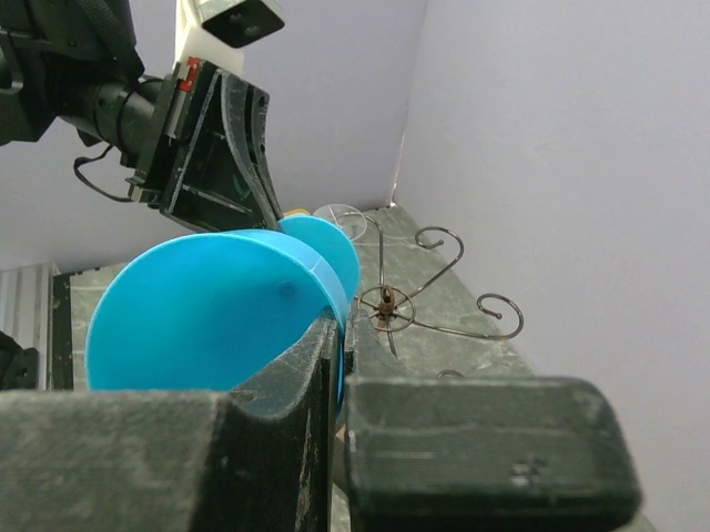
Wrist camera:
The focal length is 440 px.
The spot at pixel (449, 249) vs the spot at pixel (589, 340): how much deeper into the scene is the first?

around 10.8 inches

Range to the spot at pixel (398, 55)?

around 32.3 inches

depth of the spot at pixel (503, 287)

around 31.1 inches

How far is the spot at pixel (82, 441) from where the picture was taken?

around 1.2 inches

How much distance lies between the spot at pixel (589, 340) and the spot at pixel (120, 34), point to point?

around 26.2 inches

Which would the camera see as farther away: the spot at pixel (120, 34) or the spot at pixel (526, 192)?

the spot at pixel (526, 192)

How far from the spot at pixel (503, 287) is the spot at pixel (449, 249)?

around 6.4 inches

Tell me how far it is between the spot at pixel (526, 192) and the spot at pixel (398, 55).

around 14.4 inches

